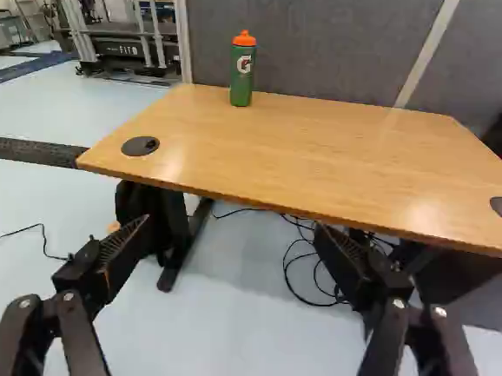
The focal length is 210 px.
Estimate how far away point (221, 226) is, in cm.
121.3
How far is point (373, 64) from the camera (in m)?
0.733
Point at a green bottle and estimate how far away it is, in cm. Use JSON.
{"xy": [244, 44], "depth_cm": 61.2}
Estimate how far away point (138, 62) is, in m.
2.852
